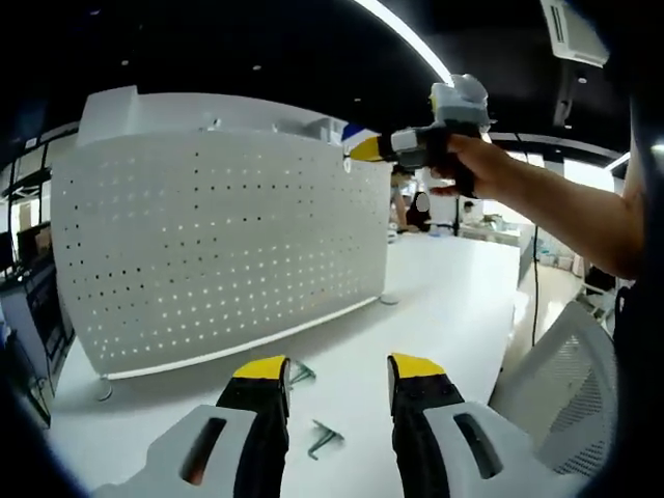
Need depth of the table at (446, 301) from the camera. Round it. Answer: It's 55 cm away.
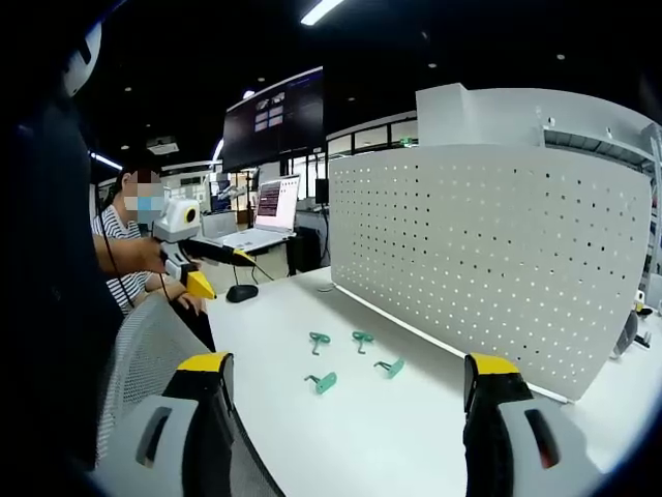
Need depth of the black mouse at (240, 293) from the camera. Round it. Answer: It's 56 cm away.
